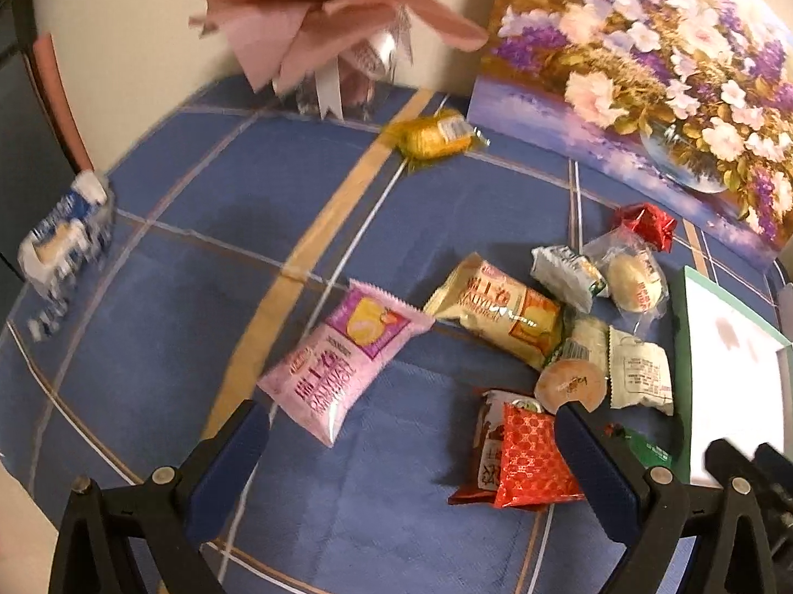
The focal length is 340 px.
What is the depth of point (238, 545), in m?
0.156
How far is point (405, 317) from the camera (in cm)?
21.7
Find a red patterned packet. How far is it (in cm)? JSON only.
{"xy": [534, 476], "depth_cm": 16.6}
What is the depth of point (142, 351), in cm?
21.0
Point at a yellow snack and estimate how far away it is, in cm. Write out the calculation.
Location: (488, 302)
Edge pixels: (483, 338), (518, 281)
Size in the image = √((518 − 483)² + (338 − 281)²) = 67 px
Actual size ≈ 4.7 cm
Distance = focal length × actual size / size in the image = 340 × 4.7 / 67 = 23.9 cm
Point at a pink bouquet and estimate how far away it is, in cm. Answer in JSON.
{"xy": [327, 24], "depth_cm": 23.2}
